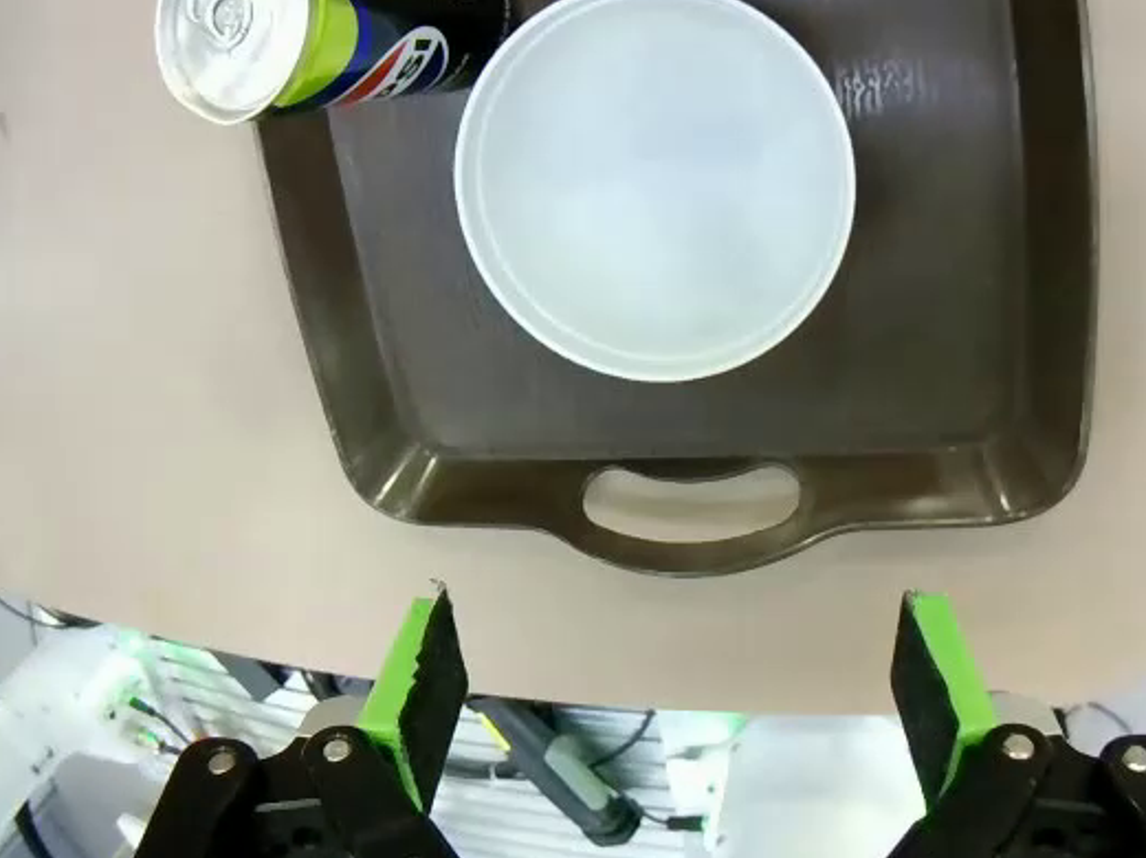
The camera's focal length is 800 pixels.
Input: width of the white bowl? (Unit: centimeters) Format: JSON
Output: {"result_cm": 11.4}
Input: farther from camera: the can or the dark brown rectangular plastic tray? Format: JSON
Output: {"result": "dark brown rectangular plastic tray"}
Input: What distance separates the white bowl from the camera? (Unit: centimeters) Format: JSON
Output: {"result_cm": 25.8}
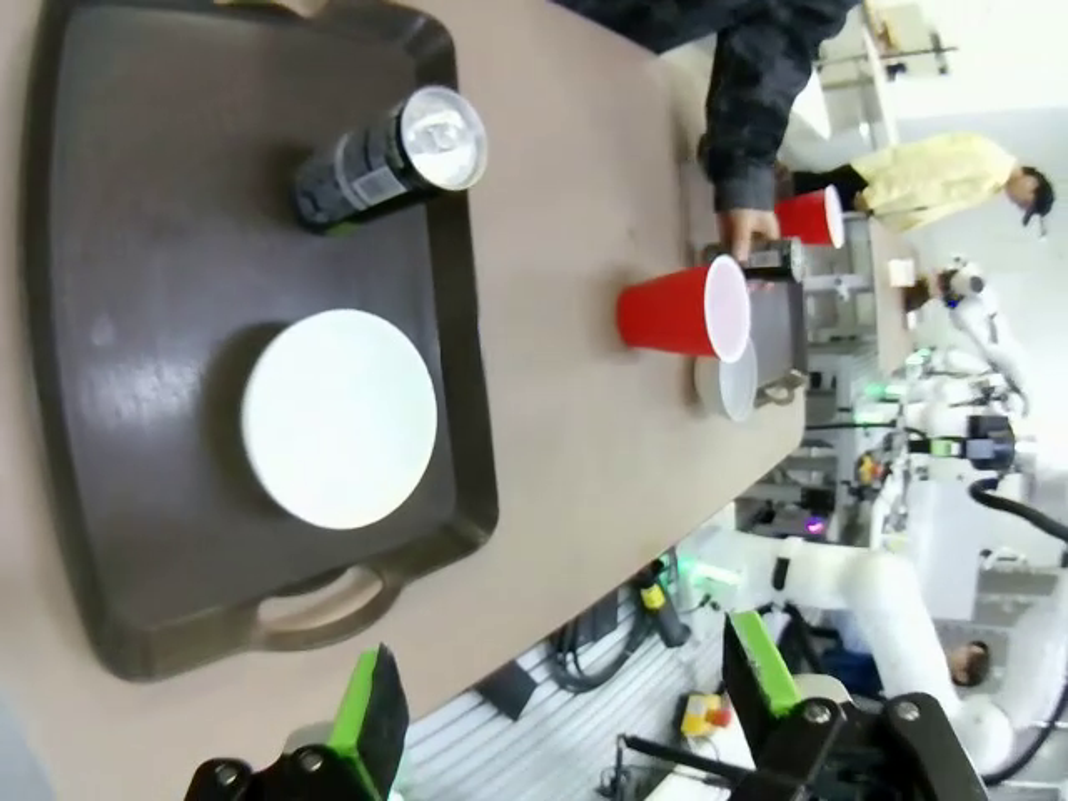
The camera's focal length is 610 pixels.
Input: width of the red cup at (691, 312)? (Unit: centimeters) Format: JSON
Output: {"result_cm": 7.9}
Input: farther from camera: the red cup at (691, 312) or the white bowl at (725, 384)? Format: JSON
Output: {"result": "white bowl"}
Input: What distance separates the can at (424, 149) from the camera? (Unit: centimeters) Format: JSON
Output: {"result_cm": 25.7}
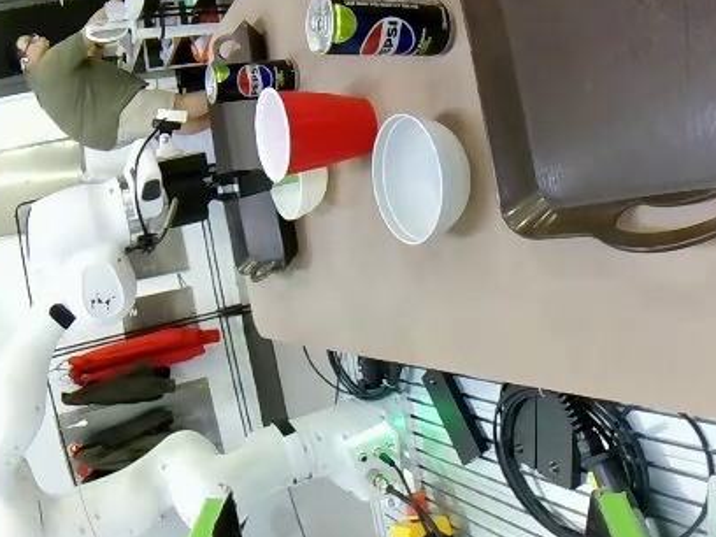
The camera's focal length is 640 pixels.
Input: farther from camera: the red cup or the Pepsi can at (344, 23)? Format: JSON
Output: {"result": "red cup"}
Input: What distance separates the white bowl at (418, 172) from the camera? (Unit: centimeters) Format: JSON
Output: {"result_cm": 58.7}
